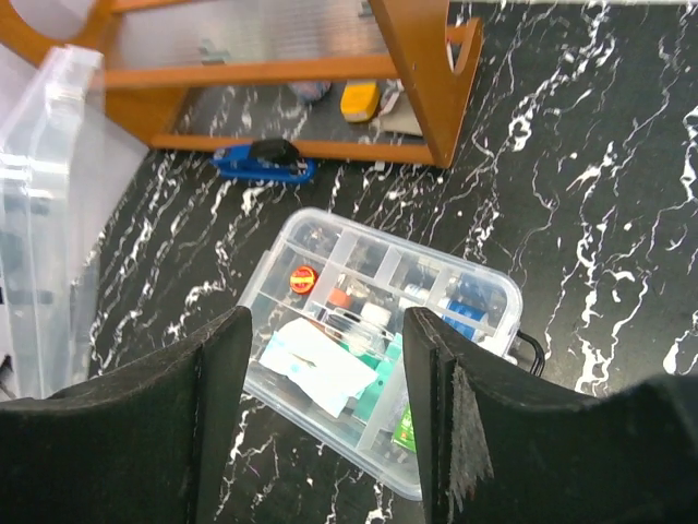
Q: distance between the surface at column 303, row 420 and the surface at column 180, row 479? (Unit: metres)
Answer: Around 0.249 metres.
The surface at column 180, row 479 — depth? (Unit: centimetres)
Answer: Around 8.2 centimetres.
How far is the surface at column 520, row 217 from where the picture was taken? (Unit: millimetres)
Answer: Around 432 millimetres.
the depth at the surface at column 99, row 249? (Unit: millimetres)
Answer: Around 677 millimetres.
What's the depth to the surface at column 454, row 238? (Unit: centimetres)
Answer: Around 45.2 centimetres.
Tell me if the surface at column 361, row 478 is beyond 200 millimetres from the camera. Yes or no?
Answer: Yes.
